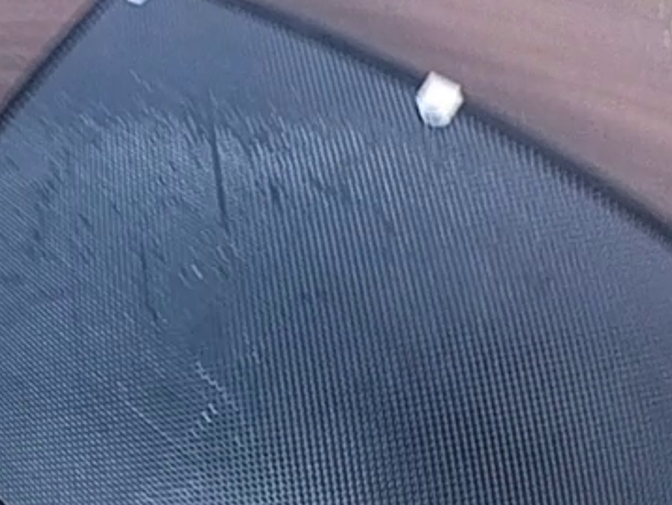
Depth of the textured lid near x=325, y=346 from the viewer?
Approximately 18.0 centimetres.
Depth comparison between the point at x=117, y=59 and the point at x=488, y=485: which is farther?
The point at x=117, y=59.
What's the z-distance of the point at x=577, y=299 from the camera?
Approximately 17.6 centimetres.
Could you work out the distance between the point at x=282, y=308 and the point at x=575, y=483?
Approximately 9.8 centimetres.
